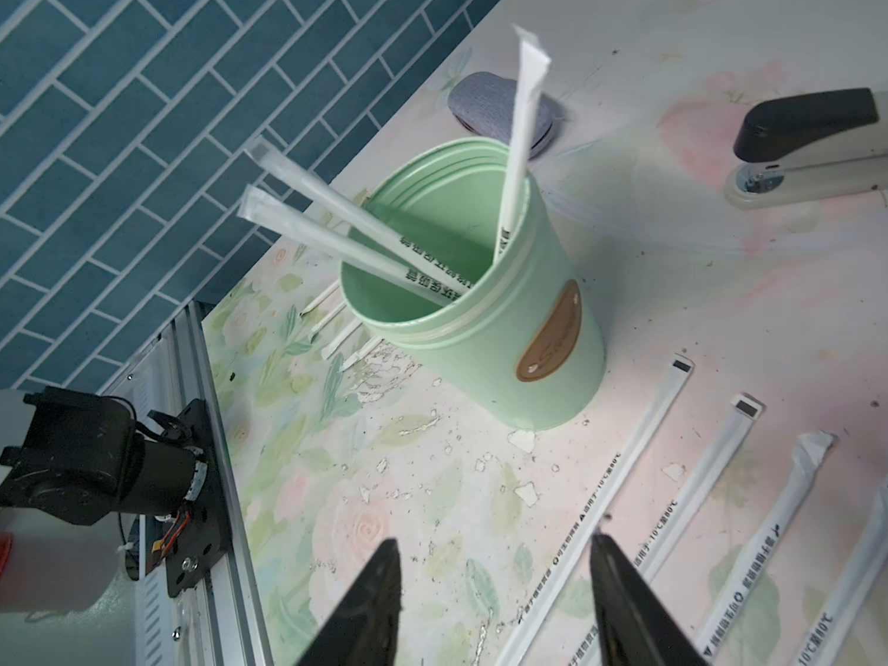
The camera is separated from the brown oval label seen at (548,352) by 213 millimeters.
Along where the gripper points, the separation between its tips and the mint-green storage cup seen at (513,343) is 106 millimeters.
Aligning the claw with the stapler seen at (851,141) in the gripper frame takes 215 millimeters to the right and 74 millimeters up.
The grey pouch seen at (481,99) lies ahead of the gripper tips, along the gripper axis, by 431 millimeters.
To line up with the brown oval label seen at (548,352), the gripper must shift right.
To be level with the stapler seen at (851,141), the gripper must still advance 197 millimeters.
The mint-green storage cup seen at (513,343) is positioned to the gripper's right.
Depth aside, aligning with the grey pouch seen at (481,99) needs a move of 8 millimeters to the left and 100 millimeters up.
